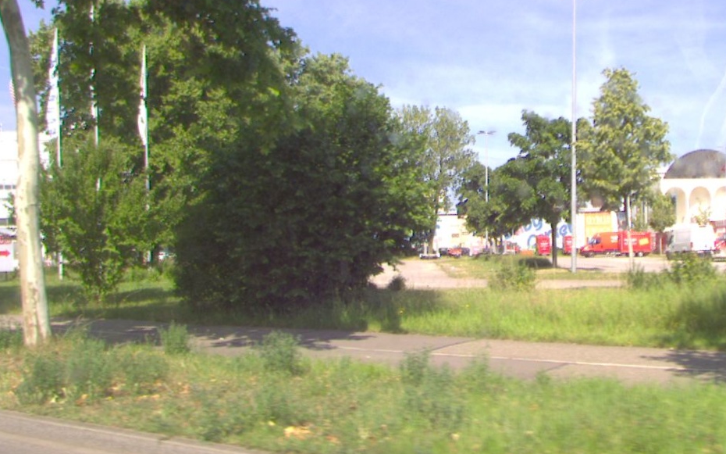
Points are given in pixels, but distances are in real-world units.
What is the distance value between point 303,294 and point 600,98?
427 inches

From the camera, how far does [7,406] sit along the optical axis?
8.05 metres

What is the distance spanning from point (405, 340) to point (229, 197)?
6.72 meters

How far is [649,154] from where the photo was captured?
21.3 metres

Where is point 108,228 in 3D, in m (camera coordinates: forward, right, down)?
(23.83, -7.43, 0.07)

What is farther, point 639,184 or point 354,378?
point 639,184

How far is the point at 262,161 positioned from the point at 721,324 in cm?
975

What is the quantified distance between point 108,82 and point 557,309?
925cm

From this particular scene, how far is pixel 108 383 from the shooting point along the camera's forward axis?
8.33 meters

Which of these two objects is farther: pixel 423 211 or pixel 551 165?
pixel 551 165

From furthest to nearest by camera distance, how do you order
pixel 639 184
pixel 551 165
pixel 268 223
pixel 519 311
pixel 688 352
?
pixel 551 165 → pixel 639 184 → pixel 268 223 → pixel 519 311 → pixel 688 352

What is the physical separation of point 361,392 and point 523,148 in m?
31.7

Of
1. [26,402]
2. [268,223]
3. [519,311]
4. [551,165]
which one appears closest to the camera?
[26,402]

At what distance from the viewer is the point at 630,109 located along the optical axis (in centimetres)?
2101

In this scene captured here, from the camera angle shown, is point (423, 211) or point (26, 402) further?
point (423, 211)

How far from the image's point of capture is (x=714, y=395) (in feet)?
21.7

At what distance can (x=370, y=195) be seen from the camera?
692 inches

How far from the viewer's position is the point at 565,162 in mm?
35957

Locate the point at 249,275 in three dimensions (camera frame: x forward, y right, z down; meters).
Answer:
(18.17, -2.58, 1.08)

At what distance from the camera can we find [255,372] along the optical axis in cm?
988

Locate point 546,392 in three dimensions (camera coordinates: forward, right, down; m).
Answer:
(7.20, 1.77, 1.54)

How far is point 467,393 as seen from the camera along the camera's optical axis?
7835 millimetres

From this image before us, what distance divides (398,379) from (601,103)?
15.5m
